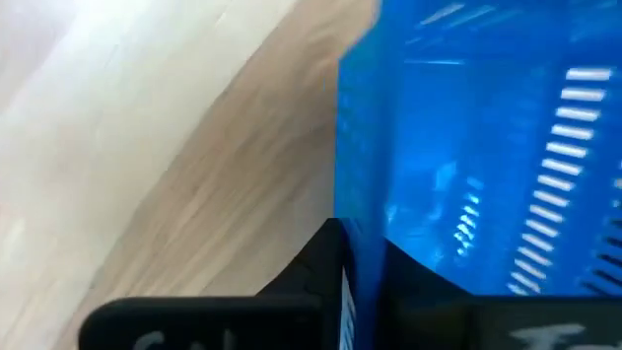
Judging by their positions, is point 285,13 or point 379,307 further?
point 285,13

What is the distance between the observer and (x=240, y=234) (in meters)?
0.131

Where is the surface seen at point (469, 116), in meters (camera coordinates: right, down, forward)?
(0.070, -0.026, 0.141)

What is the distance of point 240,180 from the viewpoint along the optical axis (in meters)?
0.124

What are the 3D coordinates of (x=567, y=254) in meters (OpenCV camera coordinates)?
(0.126, 0.039, 0.154)

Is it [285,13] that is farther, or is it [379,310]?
[285,13]

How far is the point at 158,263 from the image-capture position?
12.3 centimetres

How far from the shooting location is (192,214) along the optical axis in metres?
0.122

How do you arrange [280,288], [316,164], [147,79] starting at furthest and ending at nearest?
[316,164]
[147,79]
[280,288]

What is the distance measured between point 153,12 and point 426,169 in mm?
120

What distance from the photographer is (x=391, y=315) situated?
0.199ft

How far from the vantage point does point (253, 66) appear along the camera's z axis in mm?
114

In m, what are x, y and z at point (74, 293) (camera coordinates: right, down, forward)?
(-0.087, 0.043, 0.116)

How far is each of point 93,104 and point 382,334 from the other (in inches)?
4.21

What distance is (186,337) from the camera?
3.6 cm

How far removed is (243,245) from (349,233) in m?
0.057

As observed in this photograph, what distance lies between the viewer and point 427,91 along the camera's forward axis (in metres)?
0.133

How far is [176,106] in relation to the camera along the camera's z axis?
0.109 meters

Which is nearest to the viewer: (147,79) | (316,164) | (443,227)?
(147,79)

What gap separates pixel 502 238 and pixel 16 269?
205mm

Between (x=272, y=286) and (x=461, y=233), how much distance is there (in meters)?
0.126

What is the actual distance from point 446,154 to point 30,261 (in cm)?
16.5

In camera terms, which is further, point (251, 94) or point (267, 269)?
point (267, 269)
